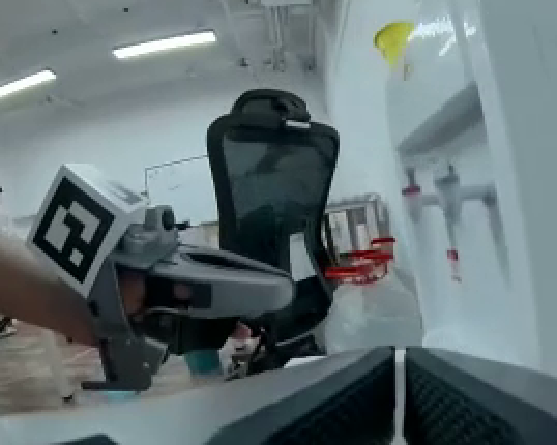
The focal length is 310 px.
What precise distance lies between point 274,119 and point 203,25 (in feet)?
11.859

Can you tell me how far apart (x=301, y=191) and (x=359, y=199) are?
0.776 metres

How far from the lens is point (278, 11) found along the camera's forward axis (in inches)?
128.44

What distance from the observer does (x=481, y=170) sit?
256 millimetres

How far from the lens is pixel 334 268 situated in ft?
2.582

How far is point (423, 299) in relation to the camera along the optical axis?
17.15 inches

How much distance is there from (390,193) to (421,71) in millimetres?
1443

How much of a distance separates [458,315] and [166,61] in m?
4.932

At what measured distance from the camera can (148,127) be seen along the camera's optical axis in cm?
465.8

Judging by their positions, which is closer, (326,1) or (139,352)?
(139,352)

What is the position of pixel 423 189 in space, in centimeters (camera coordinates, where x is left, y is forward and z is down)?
(-18.8, 38.0, -4.3)

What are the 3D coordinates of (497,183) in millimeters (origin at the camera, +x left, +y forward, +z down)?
(-159, 189, -28)

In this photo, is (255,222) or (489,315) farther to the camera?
(255,222)

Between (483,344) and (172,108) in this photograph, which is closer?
(483,344)

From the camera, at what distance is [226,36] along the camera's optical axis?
3880 mm

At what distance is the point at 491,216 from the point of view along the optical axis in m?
0.253

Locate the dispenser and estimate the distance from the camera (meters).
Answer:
(551,170), 0.163 meters

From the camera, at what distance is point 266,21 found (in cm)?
360.9
